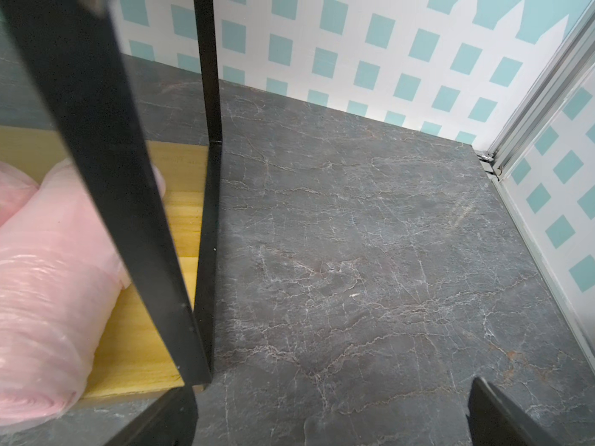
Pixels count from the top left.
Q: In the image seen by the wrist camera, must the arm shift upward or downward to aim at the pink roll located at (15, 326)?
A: up
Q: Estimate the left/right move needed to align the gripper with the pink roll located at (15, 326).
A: left: 11.8 cm
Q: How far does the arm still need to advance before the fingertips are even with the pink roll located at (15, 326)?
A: 1.9 cm
